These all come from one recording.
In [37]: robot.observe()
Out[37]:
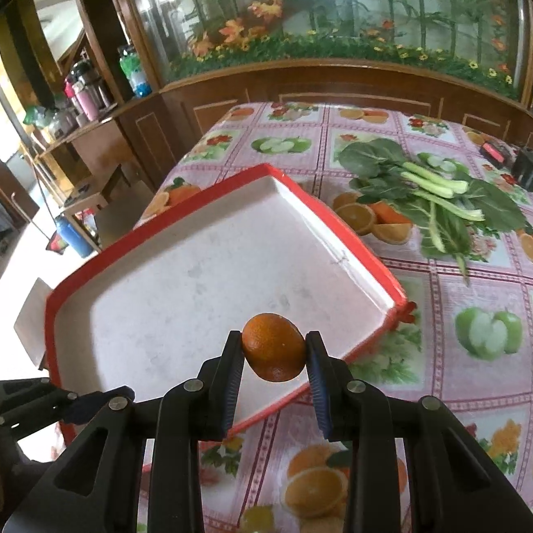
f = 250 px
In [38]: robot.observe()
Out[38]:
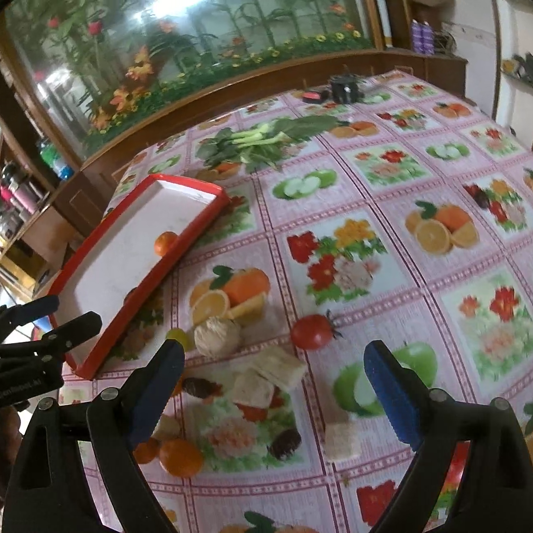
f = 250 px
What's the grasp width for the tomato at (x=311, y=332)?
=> 3.3 cm
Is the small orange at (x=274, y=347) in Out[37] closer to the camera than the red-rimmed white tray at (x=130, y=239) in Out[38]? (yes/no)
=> yes
